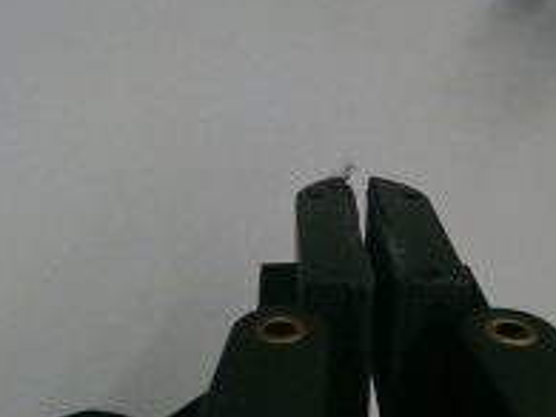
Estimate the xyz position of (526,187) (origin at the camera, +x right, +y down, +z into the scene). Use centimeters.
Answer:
(9.2, -0.8, 22.6)

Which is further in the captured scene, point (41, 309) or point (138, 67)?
point (138, 67)

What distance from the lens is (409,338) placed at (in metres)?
0.078

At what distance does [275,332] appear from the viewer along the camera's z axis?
7.3cm

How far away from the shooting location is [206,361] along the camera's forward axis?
0.178 meters

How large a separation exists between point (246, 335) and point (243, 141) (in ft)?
0.538

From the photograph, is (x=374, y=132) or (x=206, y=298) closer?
(x=206, y=298)

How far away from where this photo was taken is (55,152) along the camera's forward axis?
0.723 ft

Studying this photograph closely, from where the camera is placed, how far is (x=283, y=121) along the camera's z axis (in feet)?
0.780

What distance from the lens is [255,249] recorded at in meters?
0.202

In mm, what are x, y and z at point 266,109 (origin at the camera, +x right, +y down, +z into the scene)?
(-4, -38, 241)

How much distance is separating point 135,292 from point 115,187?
0.042 meters

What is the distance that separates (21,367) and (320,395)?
137 millimetres

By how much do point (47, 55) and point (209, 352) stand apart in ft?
0.473

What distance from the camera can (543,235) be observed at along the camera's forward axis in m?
0.213

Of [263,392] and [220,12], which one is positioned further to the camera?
[220,12]

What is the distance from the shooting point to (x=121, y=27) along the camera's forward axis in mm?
265

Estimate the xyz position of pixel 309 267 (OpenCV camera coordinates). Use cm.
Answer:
(0.4, 0.8, 8.2)

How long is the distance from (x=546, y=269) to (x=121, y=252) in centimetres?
14.0

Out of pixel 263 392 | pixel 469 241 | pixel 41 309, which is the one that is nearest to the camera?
pixel 263 392

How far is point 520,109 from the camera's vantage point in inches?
9.89

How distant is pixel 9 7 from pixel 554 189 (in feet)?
0.774

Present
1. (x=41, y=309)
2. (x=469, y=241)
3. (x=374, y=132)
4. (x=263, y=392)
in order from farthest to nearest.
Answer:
(x=374, y=132) → (x=469, y=241) → (x=41, y=309) → (x=263, y=392)
